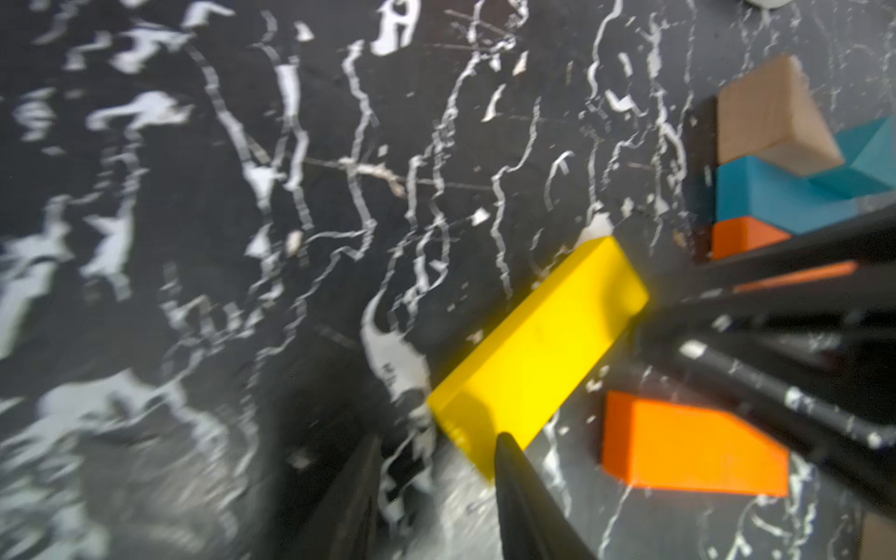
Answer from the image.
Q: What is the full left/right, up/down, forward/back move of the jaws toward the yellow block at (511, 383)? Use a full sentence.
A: For the tool tip to get to the yellow block at (511, 383), move it 2.3 cm right, 1.5 cm up and 1.0 cm forward.
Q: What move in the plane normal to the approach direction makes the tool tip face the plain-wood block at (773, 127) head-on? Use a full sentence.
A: To face the plain-wood block at (773, 127) head-on, the hand should translate 15.4 cm right and 7.9 cm up.
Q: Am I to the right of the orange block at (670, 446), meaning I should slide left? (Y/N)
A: N
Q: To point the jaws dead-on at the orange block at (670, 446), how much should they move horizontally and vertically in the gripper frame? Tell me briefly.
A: You'd move 8.8 cm right and 2.0 cm down.
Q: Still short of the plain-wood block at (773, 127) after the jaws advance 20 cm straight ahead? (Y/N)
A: N
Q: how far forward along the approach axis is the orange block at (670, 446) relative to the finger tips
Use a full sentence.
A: The approach depth from the fingertips to the orange block at (670, 446) is about 1.6 cm.
